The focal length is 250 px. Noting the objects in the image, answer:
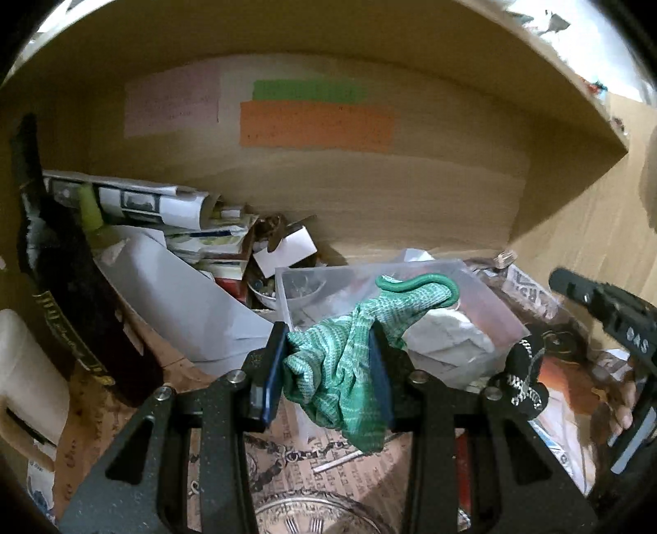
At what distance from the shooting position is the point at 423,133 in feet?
1.02

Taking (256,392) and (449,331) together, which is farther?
(449,331)

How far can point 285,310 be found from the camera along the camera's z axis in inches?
8.37

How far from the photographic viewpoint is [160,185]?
18.7 cm

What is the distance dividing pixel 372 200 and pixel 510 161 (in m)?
0.29

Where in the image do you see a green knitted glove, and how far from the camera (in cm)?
(349, 366), 10.6 cm

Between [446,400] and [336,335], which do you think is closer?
[446,400]

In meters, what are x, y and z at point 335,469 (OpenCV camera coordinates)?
(0.006, 0.171, 0.162)

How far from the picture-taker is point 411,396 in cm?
6.9

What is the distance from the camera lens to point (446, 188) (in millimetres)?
366

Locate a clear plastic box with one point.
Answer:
[485, 304]

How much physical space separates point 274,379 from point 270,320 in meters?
0.23

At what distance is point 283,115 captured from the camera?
27.3 cm

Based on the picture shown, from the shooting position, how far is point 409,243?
0.41 meters

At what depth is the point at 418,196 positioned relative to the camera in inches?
14.49

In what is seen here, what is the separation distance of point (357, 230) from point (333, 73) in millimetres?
232

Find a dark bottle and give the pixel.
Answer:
(70, 325)

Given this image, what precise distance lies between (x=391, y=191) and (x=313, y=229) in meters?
0.13

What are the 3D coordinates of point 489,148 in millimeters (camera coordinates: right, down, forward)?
(274, -199, 333)

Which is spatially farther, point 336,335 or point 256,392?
point 336,335
